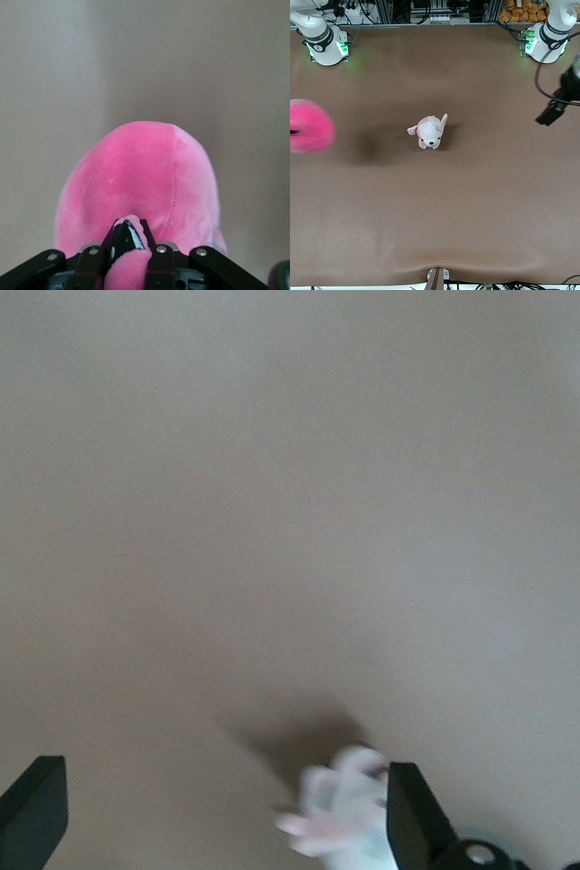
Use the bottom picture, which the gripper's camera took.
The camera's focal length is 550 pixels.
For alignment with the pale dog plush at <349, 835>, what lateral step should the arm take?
right by 3.9 in

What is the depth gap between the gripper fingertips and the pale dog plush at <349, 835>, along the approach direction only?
14.7 in

